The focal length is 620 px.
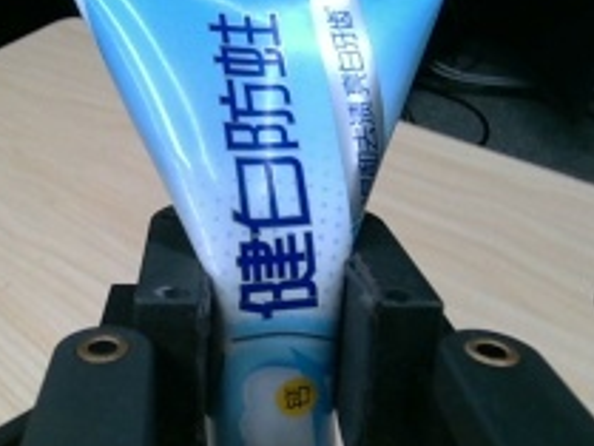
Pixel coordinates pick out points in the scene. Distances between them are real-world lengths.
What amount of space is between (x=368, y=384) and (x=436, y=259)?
288mm

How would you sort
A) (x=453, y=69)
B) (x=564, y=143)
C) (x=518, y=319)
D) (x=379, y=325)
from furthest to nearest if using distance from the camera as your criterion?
(x=453, y=69), (x=564, y=143), (x=518, y=319), (x=379, y=325)

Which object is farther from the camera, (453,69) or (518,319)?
(453,69)

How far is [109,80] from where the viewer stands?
0.500 metres

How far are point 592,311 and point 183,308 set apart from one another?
0.306 meters

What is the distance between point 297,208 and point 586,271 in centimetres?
30.9

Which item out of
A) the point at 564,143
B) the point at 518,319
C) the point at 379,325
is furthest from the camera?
the point at 564,143

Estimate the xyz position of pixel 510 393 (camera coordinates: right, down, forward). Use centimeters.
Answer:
(2.0, 1.7, 6.5)

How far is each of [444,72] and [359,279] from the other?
1774 millimetres

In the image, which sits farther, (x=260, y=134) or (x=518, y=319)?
(x=518, y=319)

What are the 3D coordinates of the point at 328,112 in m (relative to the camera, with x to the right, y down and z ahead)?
(0.004, -0.015, 0.085)

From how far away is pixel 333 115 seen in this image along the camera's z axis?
0.085 m

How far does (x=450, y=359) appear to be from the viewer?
7.0 cm

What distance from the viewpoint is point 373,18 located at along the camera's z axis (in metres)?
0.090

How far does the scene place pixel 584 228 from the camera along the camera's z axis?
0.375 metres

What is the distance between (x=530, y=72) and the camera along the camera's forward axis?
62.35 inches

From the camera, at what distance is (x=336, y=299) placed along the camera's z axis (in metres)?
0.084

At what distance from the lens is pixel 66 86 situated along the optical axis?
49.6 cm

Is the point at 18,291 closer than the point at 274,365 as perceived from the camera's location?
No

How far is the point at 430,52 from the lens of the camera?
1.765 metres

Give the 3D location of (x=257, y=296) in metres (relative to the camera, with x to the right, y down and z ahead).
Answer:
(-0.005, 0.010, 0.081)

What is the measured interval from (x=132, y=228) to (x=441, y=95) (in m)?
1.492
